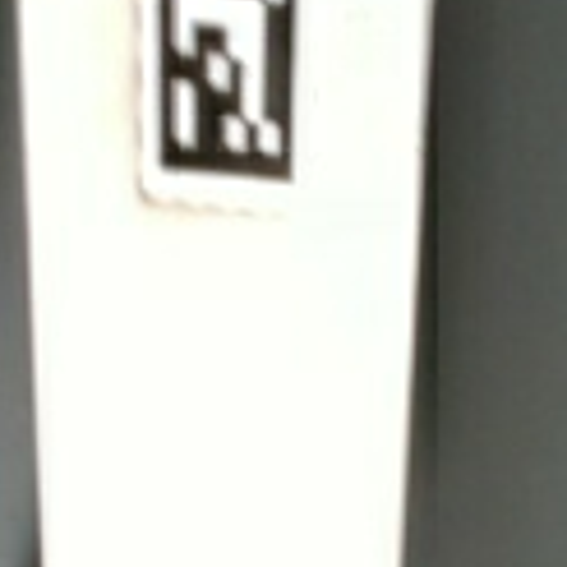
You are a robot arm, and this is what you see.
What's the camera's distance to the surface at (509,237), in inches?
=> 5.6
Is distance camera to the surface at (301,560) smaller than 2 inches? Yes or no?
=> no
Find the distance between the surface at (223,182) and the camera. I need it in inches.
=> 4.1
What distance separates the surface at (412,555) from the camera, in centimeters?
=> 15.4
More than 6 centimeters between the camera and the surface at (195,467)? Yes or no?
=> yes
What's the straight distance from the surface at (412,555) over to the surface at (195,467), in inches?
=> 2.3
